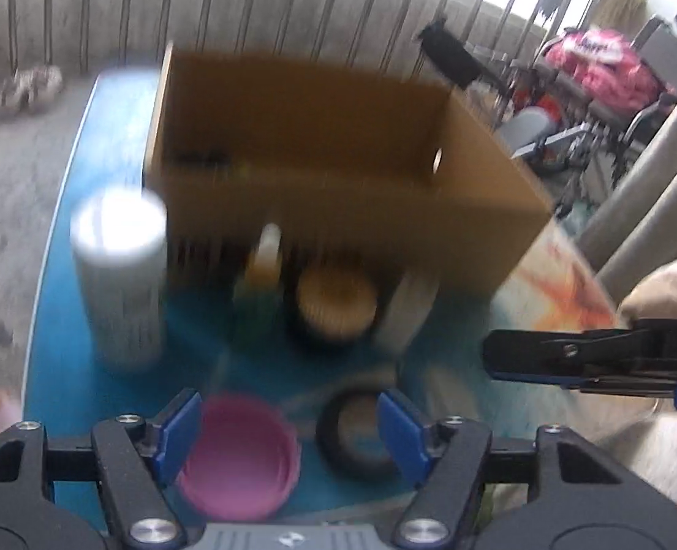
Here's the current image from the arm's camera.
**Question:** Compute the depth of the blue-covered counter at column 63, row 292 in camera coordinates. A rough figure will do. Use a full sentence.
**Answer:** The blue-covered counter at column 63, row 292 appears at a camera distance of 27 centimeters.

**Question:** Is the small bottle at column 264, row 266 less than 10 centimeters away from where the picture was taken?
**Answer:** No.

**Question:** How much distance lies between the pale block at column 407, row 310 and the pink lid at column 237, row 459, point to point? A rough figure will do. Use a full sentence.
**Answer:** The pale block at column 407, row 310 and the pink lid at column 237, row 459 sit about 15 centimeters from each other.

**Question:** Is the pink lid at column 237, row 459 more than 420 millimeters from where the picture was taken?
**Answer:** No.

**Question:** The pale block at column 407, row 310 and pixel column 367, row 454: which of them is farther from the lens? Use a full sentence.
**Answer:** Between the pale block at column 407, row 310 and pixel column 367, row 454, the more distant from the lens is the pale block at column 407, row 310.

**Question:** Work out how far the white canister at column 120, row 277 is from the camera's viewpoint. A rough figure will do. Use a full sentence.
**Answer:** The depth of the white canister at column 120, row 277 is 20 centimeters.

